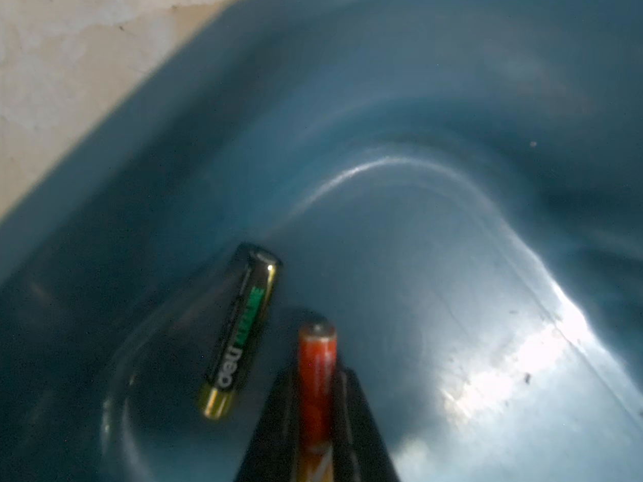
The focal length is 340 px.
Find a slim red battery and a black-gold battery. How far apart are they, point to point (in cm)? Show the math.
Slim red battery: at (318, 334), depth ≈ 9.1 cm
Black-gold battery: at (243, 326), depth ≈ 9.2 cm
Difference in the image plane ≈ 2.0 cm
Depth difference = 9.2 − 9.1 = 0.1 cm
Straight-line distance = √(difference in the image plane² + depth difference²) = √(2.0² + 0.1²) = 2.0 cm
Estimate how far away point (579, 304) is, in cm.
9.3
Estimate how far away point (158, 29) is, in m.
0.103
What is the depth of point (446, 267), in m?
0.096
